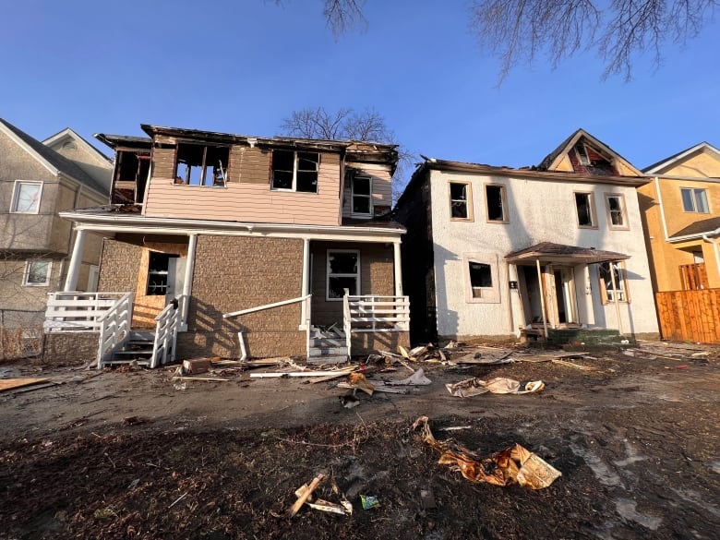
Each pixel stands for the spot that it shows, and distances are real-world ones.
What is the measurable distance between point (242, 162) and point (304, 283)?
4603 mm

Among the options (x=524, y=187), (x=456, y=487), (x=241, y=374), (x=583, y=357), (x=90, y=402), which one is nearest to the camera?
(x=456, y=487)

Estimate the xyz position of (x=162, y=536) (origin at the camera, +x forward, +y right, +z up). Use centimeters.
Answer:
(195, -128, -173)

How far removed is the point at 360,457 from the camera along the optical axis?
9.93ft

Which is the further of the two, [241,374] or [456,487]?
[241,374]

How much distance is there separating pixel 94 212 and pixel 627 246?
63.3 feet

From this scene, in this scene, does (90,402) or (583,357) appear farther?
(583,357)

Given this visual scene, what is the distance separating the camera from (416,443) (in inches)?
130

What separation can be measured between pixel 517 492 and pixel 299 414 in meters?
2.84

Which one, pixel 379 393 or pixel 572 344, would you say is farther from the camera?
pixel 572 344

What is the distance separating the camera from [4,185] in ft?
47.5

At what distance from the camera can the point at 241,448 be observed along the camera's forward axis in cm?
321

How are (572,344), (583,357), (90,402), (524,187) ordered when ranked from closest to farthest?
(90,402)
(583,357)
(572,344)
(524,187)

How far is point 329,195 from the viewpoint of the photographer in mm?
10297

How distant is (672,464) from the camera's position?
115 inches

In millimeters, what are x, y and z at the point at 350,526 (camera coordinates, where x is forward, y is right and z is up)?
(2068, -67, -1763)

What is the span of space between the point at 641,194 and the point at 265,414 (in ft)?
62.4

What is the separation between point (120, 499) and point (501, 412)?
4416 millimetres

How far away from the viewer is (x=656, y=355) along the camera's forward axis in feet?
29.6

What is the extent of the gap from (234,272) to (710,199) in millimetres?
21996

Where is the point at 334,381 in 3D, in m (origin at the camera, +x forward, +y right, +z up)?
(6.18, -0.52, -2.29)

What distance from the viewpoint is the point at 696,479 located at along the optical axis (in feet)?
8.80

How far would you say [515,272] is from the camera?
1160 centimetres
